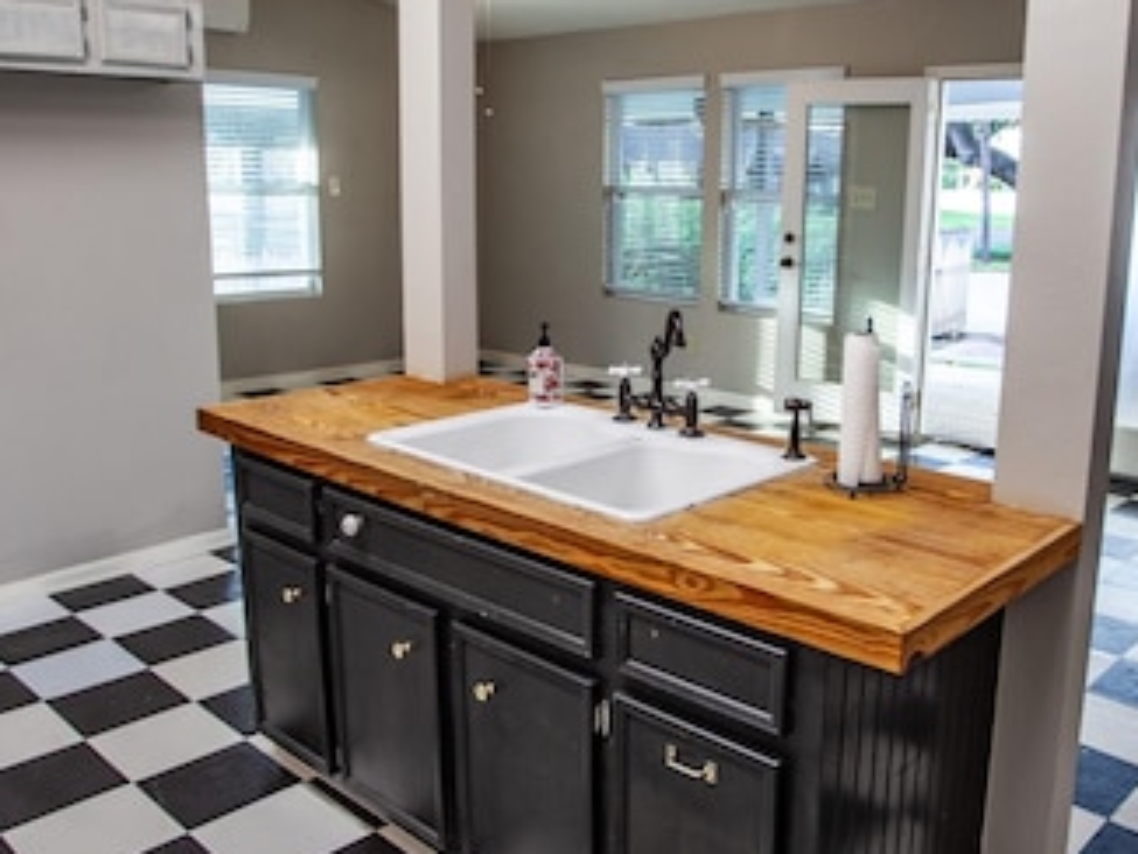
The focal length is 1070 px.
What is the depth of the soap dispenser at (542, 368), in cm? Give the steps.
Endpoints: (545, 322), (544, 405)
Actual size ≈ 20.1 cm
Apparent size = √((545 - 544)² + (405 - 322)²) = 83 px
Distance = focal length × actual size / apparent size = 1070 × 20.1 / 83 = 259.1 cm
